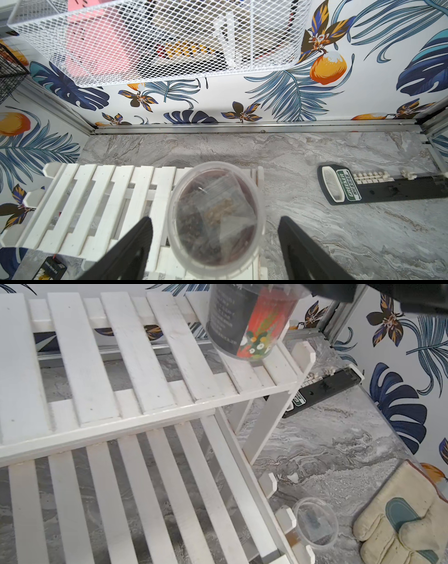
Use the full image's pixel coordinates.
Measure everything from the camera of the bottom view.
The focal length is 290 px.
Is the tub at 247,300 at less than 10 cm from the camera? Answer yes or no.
no
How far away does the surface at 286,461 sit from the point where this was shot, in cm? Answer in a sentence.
The surface at 286,461 is at a depth of 50.9 cm.
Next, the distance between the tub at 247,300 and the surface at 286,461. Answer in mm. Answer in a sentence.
The distance of the tub at 247,300 from the surface at 286,461 is about 373 mm.
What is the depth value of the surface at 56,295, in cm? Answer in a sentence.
Relative to the camera, the surface at 56,295 sits at a depth of 20.1 cm.
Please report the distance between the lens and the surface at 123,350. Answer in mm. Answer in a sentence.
The distance from the camera to the surface at 123,350 is 187 mm.
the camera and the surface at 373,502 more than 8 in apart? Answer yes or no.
yes
